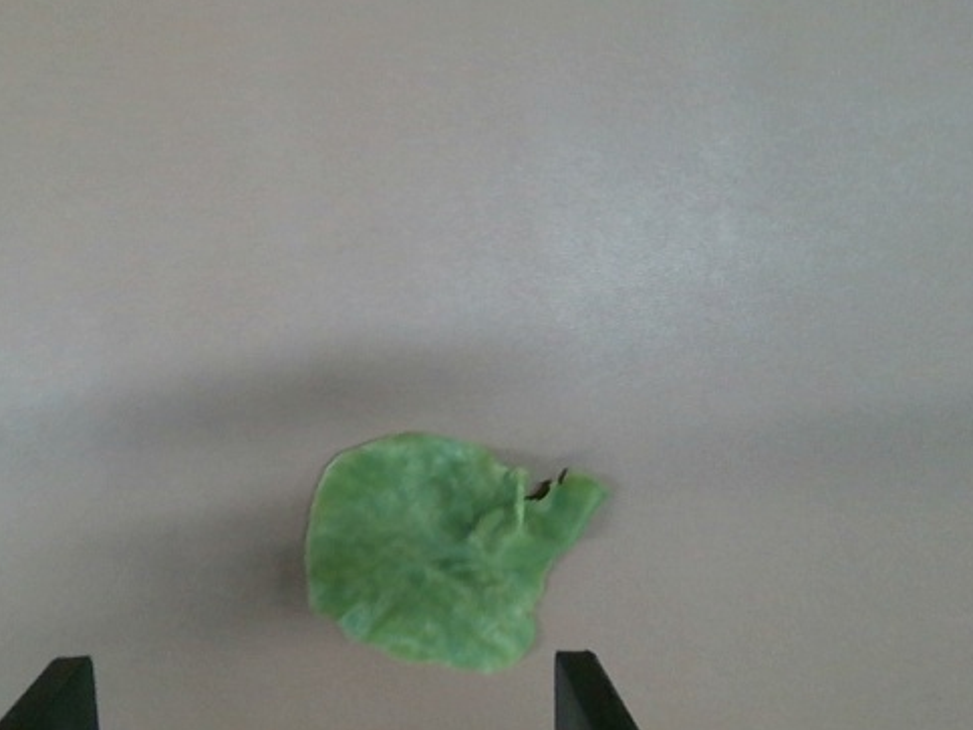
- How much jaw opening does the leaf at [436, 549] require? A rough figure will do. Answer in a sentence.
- Width-wise, the leaf at [436, 549] comes in at 108mm.
